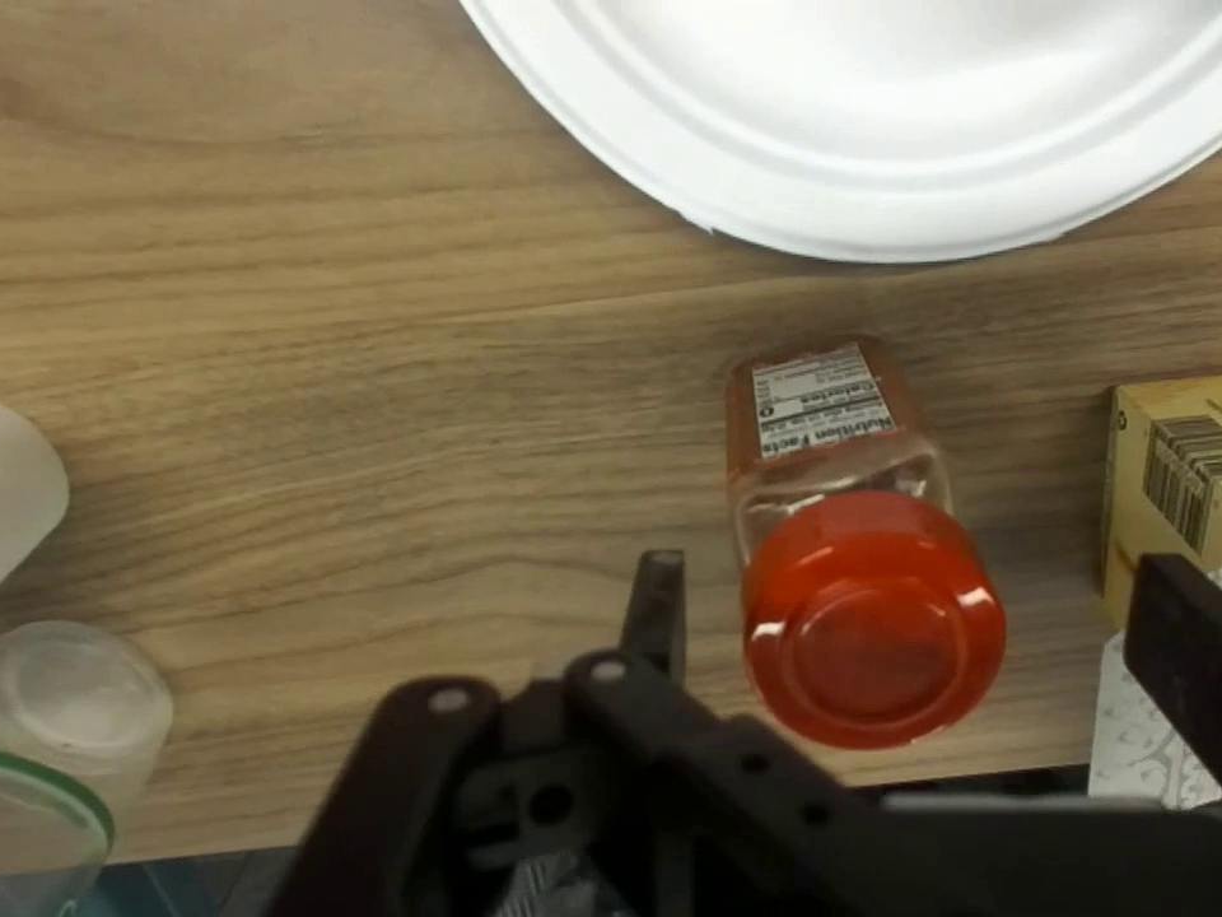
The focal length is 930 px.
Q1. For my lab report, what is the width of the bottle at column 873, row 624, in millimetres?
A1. ~36 mm.

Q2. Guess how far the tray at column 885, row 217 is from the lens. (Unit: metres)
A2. ~0.210 m.

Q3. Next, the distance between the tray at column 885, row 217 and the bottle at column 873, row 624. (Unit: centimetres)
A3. ~10.4 cm.

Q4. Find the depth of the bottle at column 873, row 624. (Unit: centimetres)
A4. ~14.7 cm.

